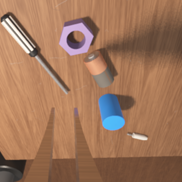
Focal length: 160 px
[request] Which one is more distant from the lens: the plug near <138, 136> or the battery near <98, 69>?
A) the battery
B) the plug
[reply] B
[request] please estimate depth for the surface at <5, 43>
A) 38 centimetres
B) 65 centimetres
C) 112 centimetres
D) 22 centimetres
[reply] D
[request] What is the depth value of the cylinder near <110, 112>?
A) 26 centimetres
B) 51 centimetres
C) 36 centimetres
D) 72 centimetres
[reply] A
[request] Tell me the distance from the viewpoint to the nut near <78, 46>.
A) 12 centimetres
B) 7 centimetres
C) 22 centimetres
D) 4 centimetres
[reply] C
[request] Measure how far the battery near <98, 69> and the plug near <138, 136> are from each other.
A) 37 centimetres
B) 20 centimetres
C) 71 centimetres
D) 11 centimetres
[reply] B
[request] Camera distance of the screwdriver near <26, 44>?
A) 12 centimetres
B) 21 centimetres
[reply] B
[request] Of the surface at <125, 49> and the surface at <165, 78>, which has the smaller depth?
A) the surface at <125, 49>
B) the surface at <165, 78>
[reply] A
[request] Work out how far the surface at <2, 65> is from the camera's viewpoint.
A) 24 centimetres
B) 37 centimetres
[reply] A
